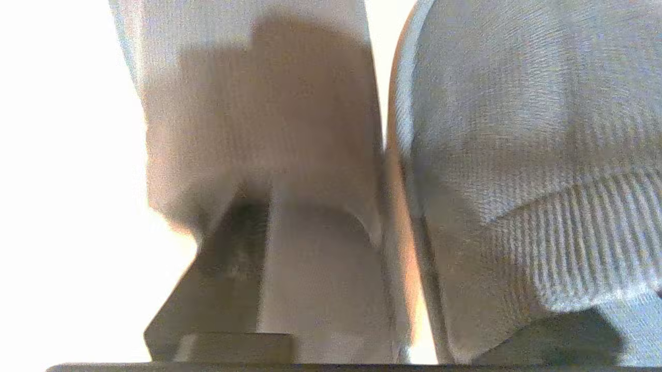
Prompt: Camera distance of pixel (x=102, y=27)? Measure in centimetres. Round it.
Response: It's roughly 14 centimetres from the lens.

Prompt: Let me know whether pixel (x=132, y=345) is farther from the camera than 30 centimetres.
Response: no

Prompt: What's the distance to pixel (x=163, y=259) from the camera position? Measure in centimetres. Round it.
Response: Around 15 centimetres.

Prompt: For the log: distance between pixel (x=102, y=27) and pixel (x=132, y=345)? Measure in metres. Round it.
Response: They're about 0.15 metres apart.

